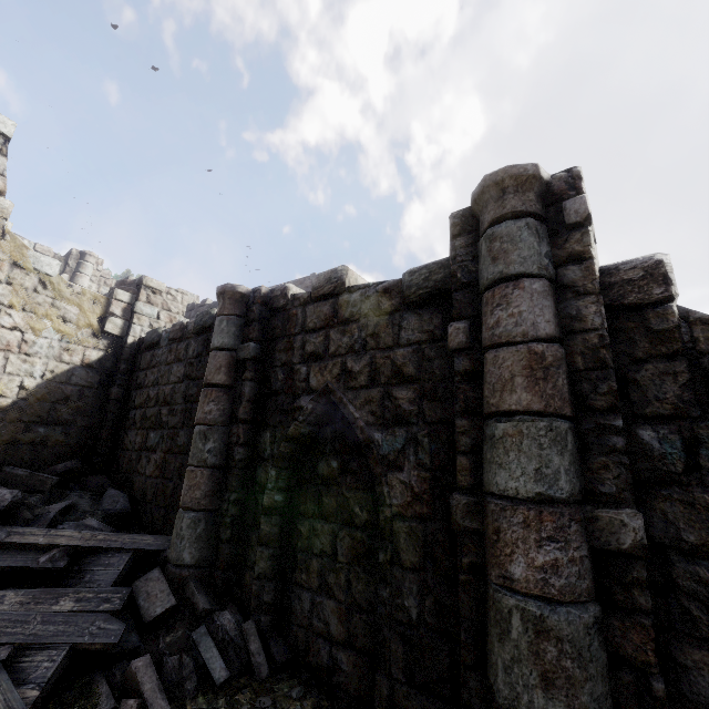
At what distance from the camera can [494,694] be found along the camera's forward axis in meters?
2.51

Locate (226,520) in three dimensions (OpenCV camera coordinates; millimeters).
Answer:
(-1817, 2352, 5035)

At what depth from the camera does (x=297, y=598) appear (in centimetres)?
459

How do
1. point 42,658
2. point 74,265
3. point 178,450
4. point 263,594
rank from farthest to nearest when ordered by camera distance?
point 74,265 > point 178,450 > point 263,594 > point 42,658

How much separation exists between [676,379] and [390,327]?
2728 millimetres

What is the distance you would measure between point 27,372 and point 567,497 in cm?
1016

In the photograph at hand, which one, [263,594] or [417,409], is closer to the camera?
[417,409]

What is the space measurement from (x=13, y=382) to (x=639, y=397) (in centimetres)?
1066

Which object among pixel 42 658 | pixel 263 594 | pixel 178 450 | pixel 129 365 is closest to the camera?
pixel 42 658

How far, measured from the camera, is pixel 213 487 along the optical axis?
5.24 m

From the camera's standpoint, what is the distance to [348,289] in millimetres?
5117

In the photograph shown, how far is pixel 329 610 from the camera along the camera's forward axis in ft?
14.0

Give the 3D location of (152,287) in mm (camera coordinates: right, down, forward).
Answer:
(-5574, -1848, 9773)

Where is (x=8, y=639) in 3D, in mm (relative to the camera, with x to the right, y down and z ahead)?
(-3559, 2933, 3645)

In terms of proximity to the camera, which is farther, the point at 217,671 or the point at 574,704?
the point at 217,671

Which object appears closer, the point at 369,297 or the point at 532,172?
the point at 532,172

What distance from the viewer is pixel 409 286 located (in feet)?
14.3

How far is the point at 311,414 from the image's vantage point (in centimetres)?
497

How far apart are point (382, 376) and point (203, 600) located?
3.70 metres

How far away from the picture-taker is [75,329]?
336 inches

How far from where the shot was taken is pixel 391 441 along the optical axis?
4.04 meters

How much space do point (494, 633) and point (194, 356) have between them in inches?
264

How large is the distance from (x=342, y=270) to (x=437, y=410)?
100 inches
